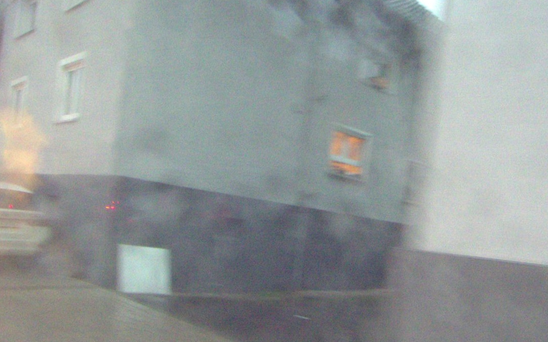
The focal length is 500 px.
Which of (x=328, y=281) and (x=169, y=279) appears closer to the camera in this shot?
(x=169, y=279)

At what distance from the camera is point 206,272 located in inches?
380

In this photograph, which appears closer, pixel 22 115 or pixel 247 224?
pixel 247 224

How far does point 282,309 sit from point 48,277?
432 centimetres

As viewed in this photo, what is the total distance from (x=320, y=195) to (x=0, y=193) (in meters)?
6.82

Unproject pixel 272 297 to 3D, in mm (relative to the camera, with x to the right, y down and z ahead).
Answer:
(-35, 2559, 10304)

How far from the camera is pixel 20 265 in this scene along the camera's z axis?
356 inches

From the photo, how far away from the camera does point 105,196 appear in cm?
855

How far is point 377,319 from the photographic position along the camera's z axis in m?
8.59

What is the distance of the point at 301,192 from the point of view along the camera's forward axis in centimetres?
1166

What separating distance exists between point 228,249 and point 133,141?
2.78 m

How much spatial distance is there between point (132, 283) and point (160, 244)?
898 mm

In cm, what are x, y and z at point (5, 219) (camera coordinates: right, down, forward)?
(-436, 77, 820)

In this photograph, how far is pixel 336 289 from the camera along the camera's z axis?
12301mm

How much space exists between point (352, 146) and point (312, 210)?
2.53 m

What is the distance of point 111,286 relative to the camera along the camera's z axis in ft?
27.2

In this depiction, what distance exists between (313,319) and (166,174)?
371cm

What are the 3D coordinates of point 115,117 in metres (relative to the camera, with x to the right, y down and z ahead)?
(-2.70, -0.85, 8.77)

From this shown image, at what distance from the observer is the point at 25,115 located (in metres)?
12.4

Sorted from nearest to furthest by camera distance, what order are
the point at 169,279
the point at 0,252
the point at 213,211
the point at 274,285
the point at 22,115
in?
the point at 0,252
the point at 169,279
the point at 213,211
the point at 274,285
the point at 22,115

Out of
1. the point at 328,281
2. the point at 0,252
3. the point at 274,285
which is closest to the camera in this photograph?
the point at 0,252

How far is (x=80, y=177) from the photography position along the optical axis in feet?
31.0

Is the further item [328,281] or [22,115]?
[22,115]
